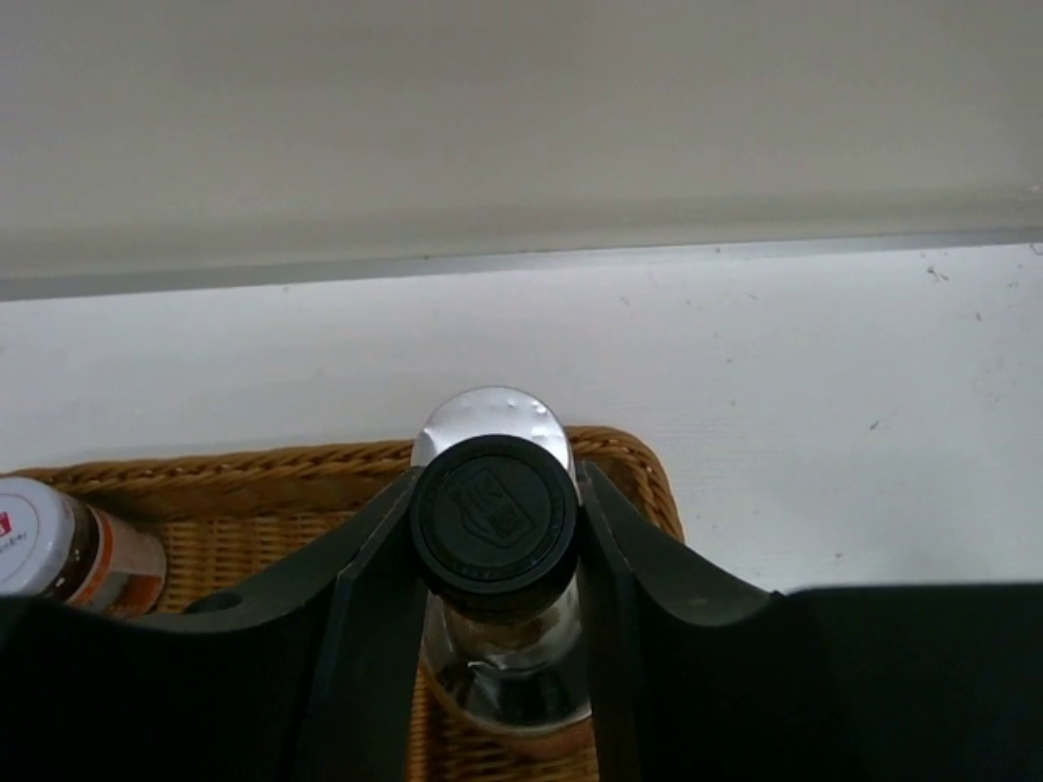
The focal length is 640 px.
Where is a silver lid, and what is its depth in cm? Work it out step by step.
Location: (489, 414)
Opposite edges: (425, 425), (560, 429)
Size in pixels = √((560 - 425)² + (429 - 425)²) = 135 px
Actual size ≈ 5.0 cm
Distance from the camera = focal length · actual size / size in pixels = 640 · 5.0 / 135 = 23.7 cm
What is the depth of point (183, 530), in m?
0.379
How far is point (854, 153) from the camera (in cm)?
42.4
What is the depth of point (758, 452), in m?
0.392
